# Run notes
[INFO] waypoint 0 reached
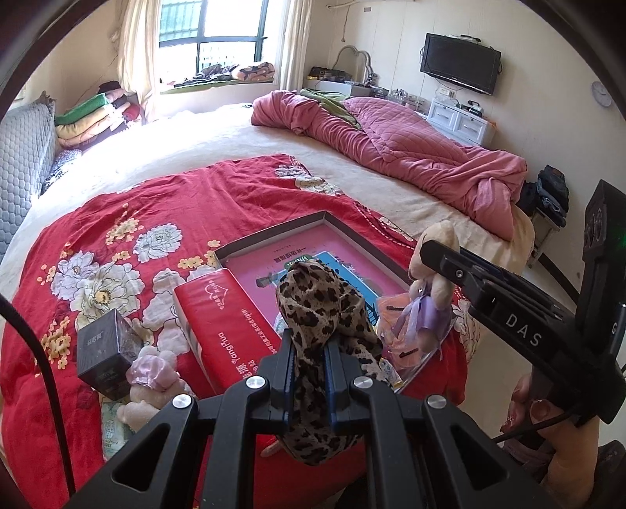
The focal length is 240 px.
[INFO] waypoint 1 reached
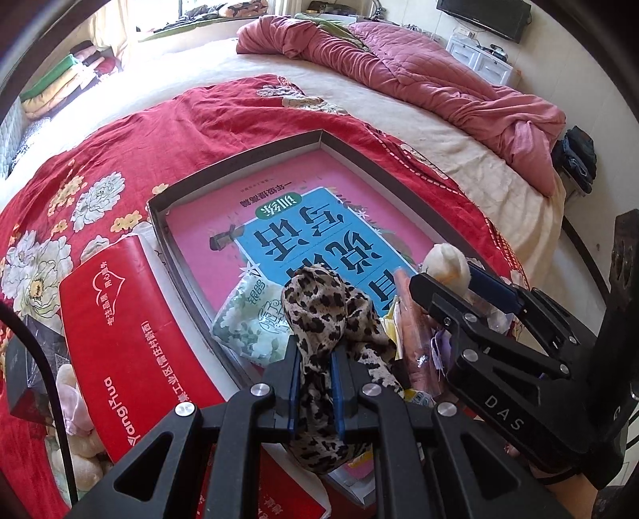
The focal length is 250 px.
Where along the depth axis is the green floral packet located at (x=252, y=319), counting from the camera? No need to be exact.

approximately 152 mm

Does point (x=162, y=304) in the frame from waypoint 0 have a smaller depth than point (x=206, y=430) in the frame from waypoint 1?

no

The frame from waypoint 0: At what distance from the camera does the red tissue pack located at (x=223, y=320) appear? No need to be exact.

approximately 200 mm

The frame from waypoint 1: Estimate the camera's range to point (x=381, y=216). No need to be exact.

approximately 241 mm

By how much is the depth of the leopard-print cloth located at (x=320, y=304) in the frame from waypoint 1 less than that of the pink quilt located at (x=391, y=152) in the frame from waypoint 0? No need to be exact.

552 mm

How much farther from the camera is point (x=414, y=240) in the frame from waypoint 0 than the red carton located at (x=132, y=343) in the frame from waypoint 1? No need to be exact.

359 mm

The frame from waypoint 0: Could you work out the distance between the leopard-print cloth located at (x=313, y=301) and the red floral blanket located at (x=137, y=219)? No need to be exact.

approximately 502 mm

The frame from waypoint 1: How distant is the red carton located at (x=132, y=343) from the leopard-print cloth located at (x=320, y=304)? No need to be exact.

approximately 90 mm

